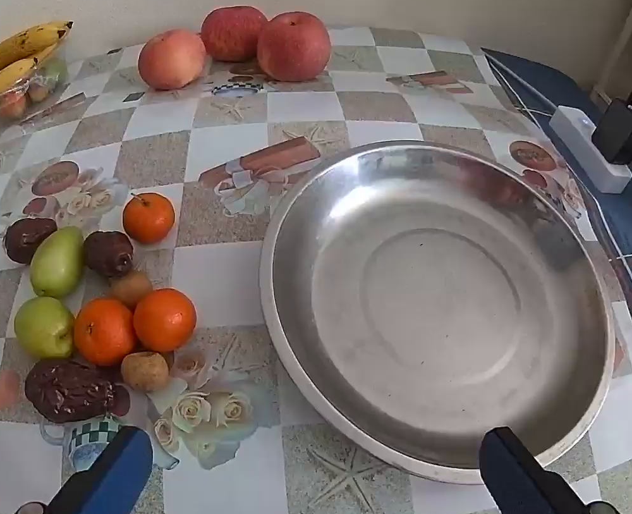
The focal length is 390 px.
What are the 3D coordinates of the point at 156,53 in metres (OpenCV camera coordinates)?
(-0.157, -0.212, 0.330)

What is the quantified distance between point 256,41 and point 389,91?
6.20 inches

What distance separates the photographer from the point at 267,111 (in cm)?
33.3

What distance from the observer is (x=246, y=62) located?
40.9 cm

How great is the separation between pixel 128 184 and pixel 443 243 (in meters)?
0.245

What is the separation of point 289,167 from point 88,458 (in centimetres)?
24.2

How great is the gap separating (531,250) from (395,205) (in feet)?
0.358

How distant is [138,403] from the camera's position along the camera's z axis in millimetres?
190

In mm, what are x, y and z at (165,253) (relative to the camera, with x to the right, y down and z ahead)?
(-101, -5, 250)

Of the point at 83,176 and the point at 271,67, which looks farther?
the point at 271,67

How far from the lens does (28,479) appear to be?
0.154 meters

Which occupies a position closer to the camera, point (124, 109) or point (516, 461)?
point (516, 461)

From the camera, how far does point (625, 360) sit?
21.7 cm

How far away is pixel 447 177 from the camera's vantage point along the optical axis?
0.281 metres

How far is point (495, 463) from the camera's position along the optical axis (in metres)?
0.085

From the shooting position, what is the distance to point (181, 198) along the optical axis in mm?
277

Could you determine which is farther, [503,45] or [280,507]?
[503,45]

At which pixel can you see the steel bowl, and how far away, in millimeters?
(593, 327), 207 millimeters
